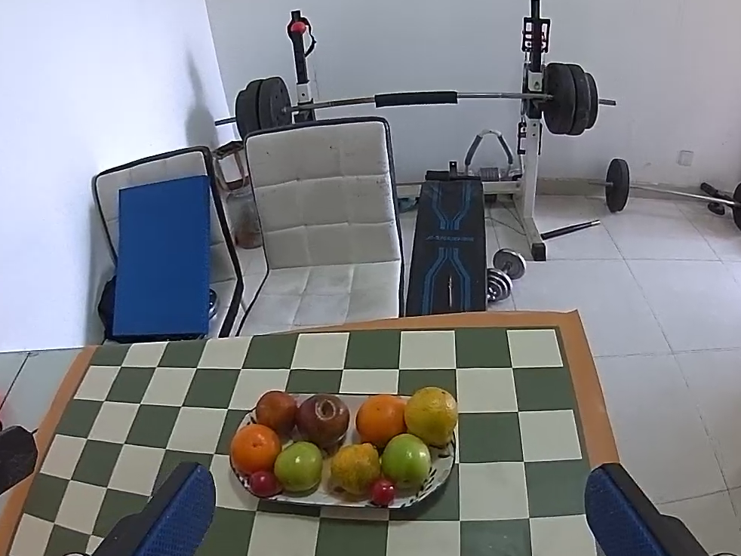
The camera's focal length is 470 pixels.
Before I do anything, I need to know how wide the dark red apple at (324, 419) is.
Probably around 62 millimeters.
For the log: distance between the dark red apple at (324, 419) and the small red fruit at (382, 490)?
Straight line: 109 millimeters.
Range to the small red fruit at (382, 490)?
Approximately 476 millimeters.
